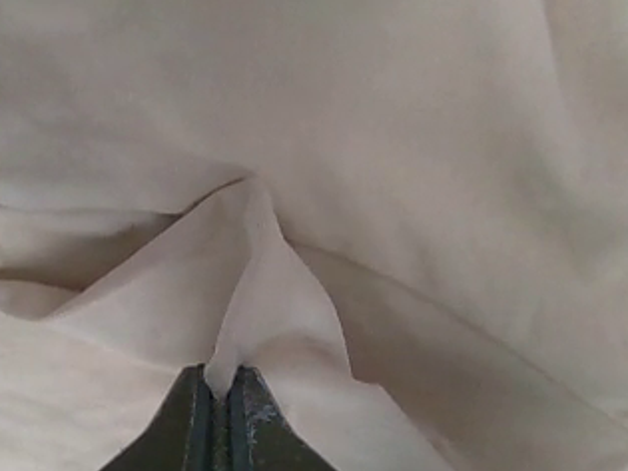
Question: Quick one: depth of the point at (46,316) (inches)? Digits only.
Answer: 7.1

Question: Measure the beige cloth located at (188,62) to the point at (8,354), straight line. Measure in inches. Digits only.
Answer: 3.4

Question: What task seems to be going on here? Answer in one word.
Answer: Folding

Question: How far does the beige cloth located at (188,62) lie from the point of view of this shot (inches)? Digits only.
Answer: 6.6

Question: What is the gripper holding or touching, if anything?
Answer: The gripper is pinching a fold of beige cloth between its dark fingertips.

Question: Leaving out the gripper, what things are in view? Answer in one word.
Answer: Cloth

